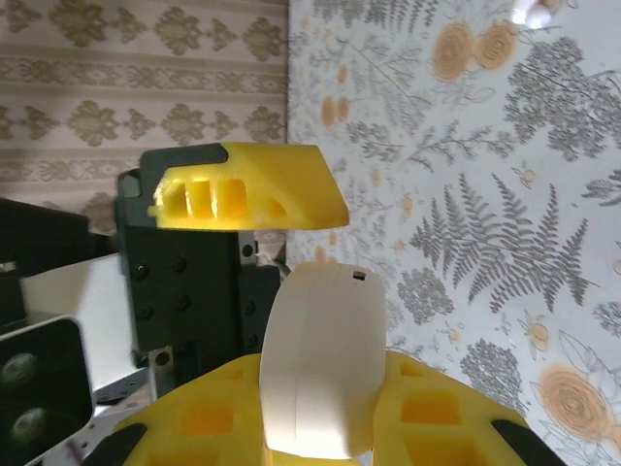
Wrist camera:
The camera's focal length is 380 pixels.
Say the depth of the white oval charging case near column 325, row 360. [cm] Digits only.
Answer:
7.5
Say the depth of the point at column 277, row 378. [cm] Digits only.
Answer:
7.6
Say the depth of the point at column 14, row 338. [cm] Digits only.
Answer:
11.1
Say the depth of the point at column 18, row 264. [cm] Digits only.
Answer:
13.3
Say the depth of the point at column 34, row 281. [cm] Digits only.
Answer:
13.1
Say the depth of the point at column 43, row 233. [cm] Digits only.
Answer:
14.3
